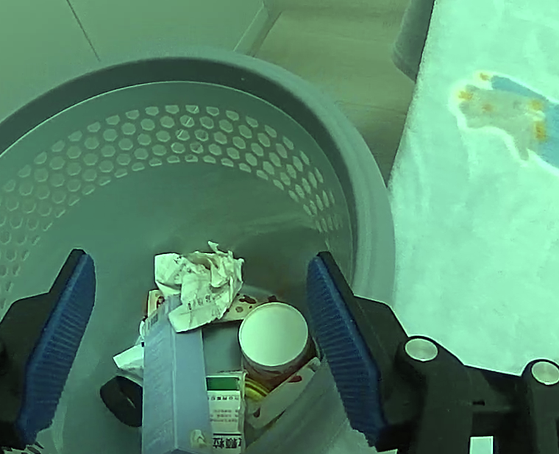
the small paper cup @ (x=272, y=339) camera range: 0.343 m.
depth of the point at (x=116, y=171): 0.319 m.
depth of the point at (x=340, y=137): 0.195 m.
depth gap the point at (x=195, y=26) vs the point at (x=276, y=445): 0.604 m.
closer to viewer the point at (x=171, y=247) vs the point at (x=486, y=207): The point at (x=486, y=207).
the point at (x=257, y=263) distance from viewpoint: 0.384 m.
